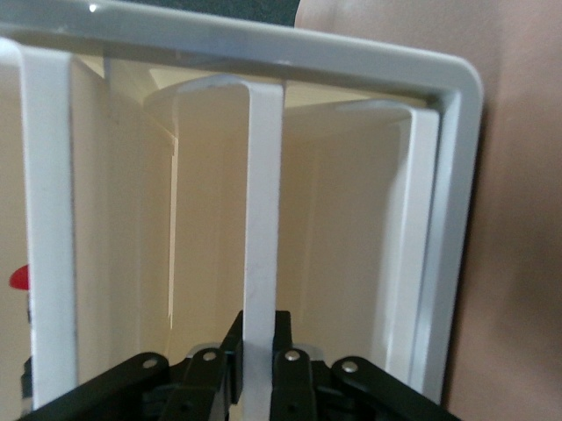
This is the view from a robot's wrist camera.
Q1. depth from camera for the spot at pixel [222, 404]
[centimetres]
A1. I'd estimate 9.6 cm.

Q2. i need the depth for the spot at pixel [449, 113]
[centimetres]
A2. Roughly 13.6 cm.

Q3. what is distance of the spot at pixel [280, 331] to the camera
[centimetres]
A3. Looks like 13.9 cm.

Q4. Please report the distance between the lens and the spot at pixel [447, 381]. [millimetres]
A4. About 156 mm.

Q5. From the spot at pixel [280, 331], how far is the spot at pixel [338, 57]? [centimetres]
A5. Close to 10.7 cm.

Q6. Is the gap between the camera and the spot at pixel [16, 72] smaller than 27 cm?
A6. yes

